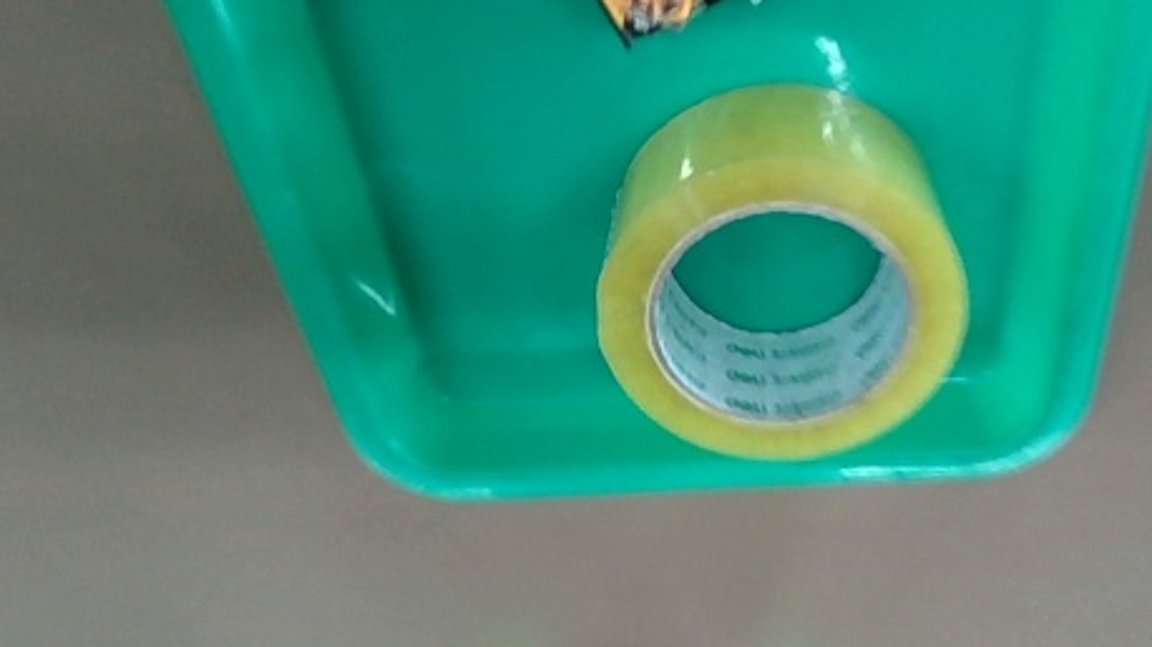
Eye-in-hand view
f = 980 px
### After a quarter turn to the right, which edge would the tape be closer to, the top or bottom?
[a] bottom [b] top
a

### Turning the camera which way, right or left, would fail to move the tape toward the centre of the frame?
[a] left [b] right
a

